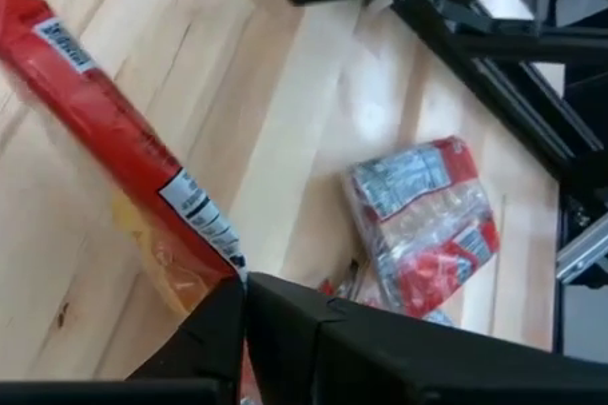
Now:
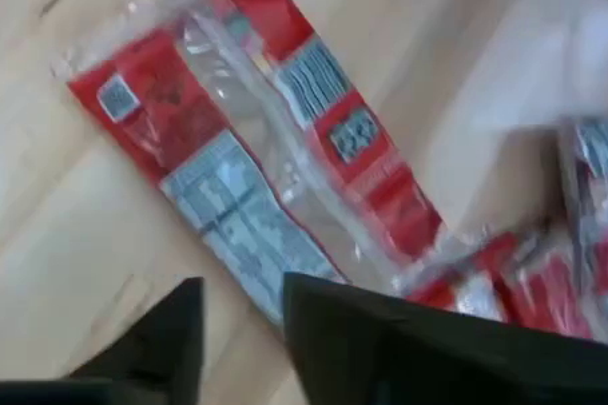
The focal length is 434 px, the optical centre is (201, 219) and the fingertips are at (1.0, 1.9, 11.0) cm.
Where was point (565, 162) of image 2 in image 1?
[355, 207]
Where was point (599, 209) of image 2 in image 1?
[392, 246]
